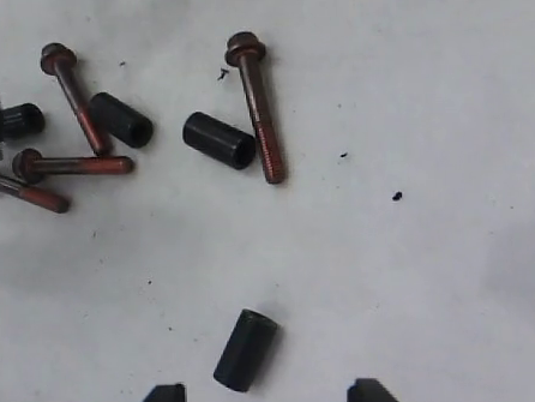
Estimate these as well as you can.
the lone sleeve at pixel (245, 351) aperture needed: 2.1 cm
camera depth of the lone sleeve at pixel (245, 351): 26.0 cm
